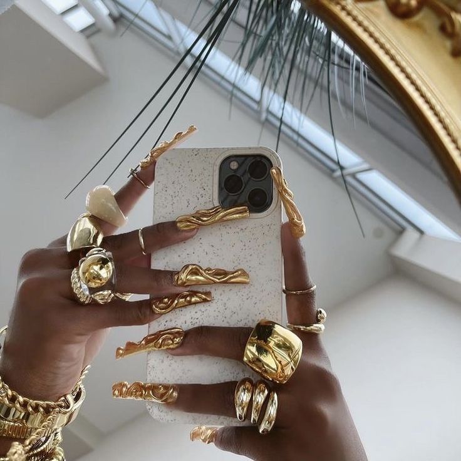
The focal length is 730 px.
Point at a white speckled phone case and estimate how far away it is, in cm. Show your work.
Pixel: (213, 250)
Endpoints: (205, 423), (218, 149)
Size in the image = √((218 - 205)² + (423 - 149)²) = 274 px
Physical size ≈ 15.6 cm
Depth = focal length × physical size / size in the image = 730 × 15.6 / 274 = 41.6 cm
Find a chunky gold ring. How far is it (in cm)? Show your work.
Pixel: (273, 351)
Endpoints: (258, 323), (288, 379)
Size in the image = √((288 - 258)² + (379 - 323)²) = 64 px
Physical size ≈ 3.2 cm
Depth = focal length × physical size / size in the image = 730 × 3.2 / 64 = 36.5 cm
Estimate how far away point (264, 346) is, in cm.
36.9
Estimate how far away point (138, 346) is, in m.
0.398
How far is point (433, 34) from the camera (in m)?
0.267
